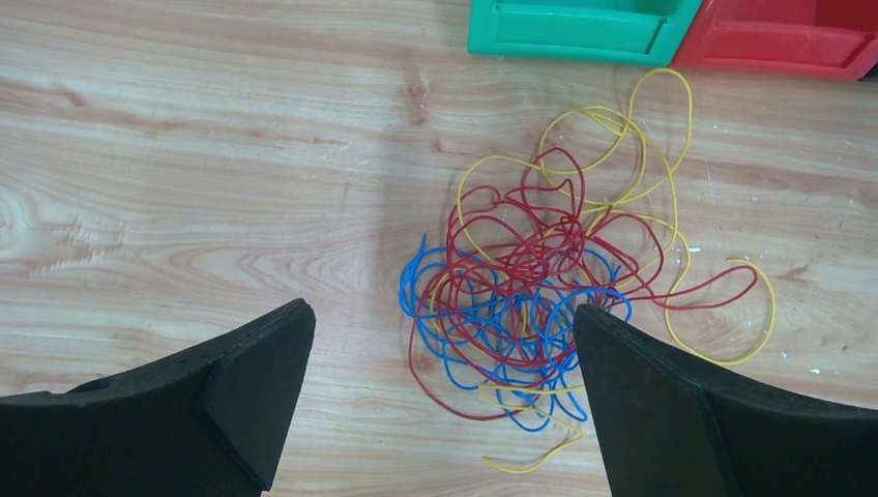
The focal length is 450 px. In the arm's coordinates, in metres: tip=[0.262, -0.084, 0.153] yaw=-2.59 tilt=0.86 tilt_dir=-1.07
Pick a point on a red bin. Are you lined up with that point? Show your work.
Red bin: pixel (794, 36)
Going straight down, the gripper lands at: (434, 279)
Offset right in the image ≈ 0.200 m
Offset up in the image ≈ 0.144 m
Image right, in the arm's axes = (cos(yaw), sin(yaw)) = (cos(-2.59), sin(-2.59)) = (-0.852, -0.524)
Image up, in the arm's axes = (-sin(yaw), cos(yaw)) = (0.524, -0.852)
Move = offset right × image right + offset up × image up = 0.200 × (-0.852, -0.524) + 0.144 × (0.524, -0.852) = (-0.095, -0.227) m
New position = tip + move = (0.262, -0.084) + (-0.095, -0.227) = (0.167, -0.311) m
Distance to move = √((-0.095)² + (-0.227)²) = 0.246 m
Lined up (within 0.02 m)? 0.246 ≥ 0.02, so no
